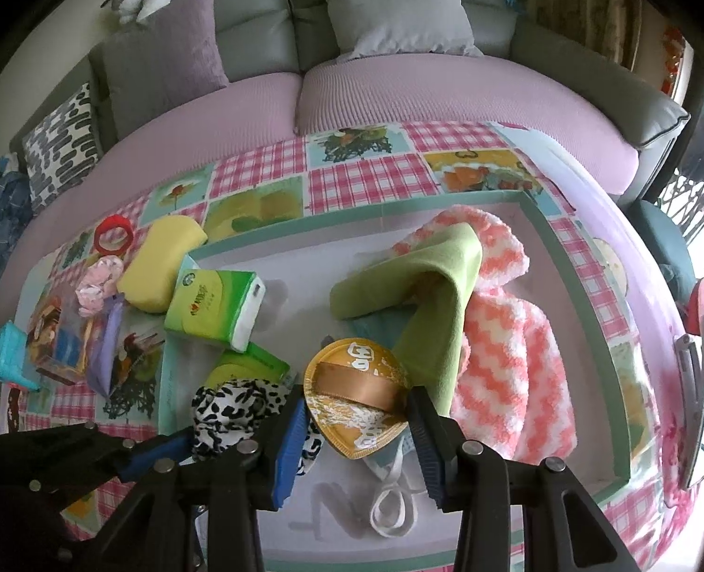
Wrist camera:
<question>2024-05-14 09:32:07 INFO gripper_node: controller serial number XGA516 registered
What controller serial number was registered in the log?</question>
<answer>The registered controller serial number is XGA516.</answer>
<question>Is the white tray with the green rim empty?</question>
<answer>No, it holds several items.</answer>
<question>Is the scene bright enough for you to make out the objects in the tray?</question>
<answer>Yes, the tray is lit well enough to see its contents clearly.</answer>
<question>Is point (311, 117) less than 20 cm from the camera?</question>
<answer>No</answer>
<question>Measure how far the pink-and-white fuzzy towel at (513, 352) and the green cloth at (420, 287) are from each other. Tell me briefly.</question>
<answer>Close to 6.2 cm.</answer>
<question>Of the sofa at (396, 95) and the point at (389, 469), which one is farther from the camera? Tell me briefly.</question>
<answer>It's the sofa.</answer>
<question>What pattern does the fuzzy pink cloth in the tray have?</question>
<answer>Wavy zigzag stripes</answer>
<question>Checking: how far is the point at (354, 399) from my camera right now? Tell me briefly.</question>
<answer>Roughly 10.7 cm from the viewpoint.</answer>
